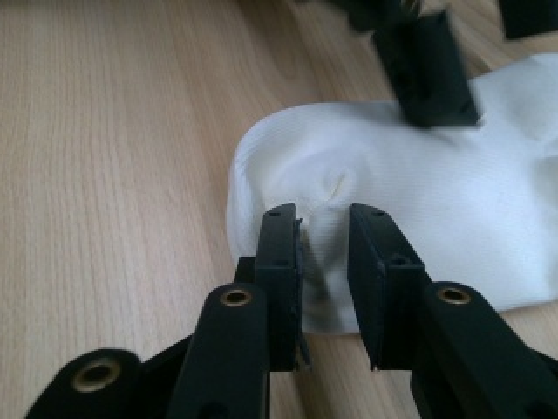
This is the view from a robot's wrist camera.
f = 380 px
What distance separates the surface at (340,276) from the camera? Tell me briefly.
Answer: Around 3.9 inches.
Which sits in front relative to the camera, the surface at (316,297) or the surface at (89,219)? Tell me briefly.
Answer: The surface at (316,297) is nearer.
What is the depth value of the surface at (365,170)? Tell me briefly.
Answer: Its depth is about 4.3 inches.
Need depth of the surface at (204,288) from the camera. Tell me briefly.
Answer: The surface at (204,288) sits about 4.6 inches away.
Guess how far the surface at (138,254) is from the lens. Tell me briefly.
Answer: The camera is 4.8 inches from the surface at (138,254).
